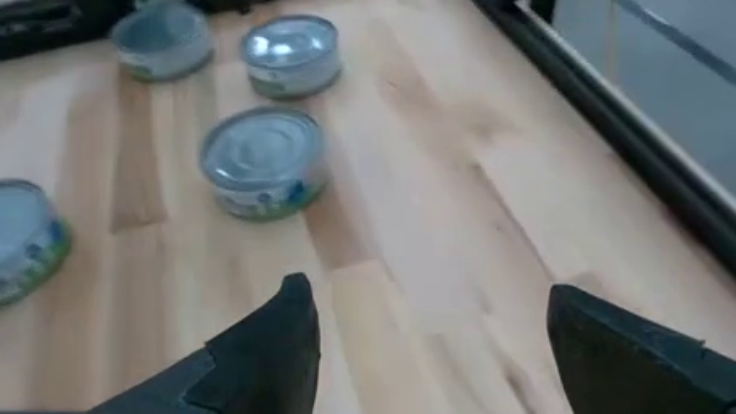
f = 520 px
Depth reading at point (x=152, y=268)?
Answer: 34.4 cm
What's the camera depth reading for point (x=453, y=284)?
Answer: 31.2 cm
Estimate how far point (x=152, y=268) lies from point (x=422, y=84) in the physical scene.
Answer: 25.9 cm
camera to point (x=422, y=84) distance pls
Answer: 45.0 cm
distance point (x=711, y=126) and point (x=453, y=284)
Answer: 166.7 cm
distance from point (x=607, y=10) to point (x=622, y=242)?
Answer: 213.5 cm
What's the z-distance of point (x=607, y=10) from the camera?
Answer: 210.4 cm
